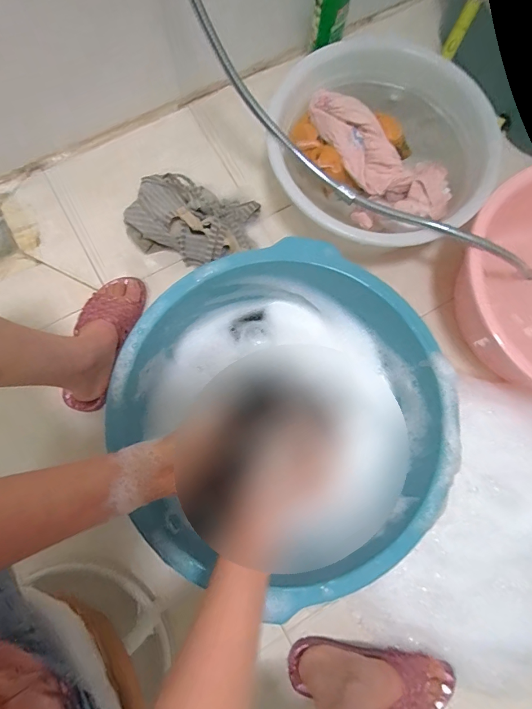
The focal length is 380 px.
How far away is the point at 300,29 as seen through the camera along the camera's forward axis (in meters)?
0.683

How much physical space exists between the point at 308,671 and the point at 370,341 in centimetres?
44.8

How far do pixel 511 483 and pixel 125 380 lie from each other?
22.02 inches

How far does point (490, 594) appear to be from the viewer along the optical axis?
1.762 feet

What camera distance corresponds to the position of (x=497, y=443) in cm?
56.7

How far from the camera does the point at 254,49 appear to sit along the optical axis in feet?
2.292

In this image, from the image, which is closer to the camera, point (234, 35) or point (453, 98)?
point (453, 98)

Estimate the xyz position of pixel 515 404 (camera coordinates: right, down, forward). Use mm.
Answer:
(391, 79, 596)

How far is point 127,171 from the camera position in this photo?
682 millimetres

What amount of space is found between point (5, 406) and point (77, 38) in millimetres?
592

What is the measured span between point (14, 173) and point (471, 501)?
937 millimetres

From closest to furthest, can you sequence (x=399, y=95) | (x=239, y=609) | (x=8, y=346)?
(x=239, y=609)
(x=8, y=346)
(x=399, y=95)

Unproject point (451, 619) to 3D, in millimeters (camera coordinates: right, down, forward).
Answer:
(262, 374, 536)

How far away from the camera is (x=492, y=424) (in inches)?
22.70

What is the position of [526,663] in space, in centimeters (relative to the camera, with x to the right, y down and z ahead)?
(36.2, 42.9, 52.8)

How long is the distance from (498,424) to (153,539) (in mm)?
510

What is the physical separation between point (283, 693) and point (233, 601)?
0.386m

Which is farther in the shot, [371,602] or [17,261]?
[17,261]

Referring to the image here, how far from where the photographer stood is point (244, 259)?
46.0 cm

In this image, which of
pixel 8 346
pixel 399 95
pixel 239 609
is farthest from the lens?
pixel 399 95

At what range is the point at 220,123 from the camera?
26.60 inches

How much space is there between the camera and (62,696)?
0.297 meters
